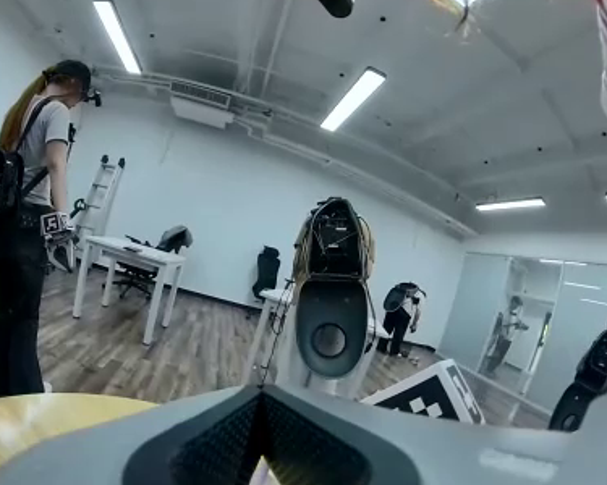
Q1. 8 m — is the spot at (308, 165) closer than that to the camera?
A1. Yes.

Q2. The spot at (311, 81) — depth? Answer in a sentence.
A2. The picture puts the spot at (311, 81) at a depth of 2.90 m.

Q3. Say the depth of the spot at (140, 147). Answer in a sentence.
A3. The scene depth at the spot at (140, 147) is 3.32 m.

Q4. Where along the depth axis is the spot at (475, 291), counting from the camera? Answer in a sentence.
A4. Measured from the camera, the spot at (475, 291) is 4.61 m away.

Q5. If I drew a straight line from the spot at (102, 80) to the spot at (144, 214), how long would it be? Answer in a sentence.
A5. The distance separating the spot at (102, 80) and the spot at (144, 214) is roughly 2.32 m.

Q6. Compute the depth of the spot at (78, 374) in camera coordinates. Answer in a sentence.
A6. The camera sees the spot at (78, 374) at a depth of 0.95 m.

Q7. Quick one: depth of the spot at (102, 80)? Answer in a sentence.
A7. In camera coordinates, the spot at (102, 80) has a depth of 2.68 m.

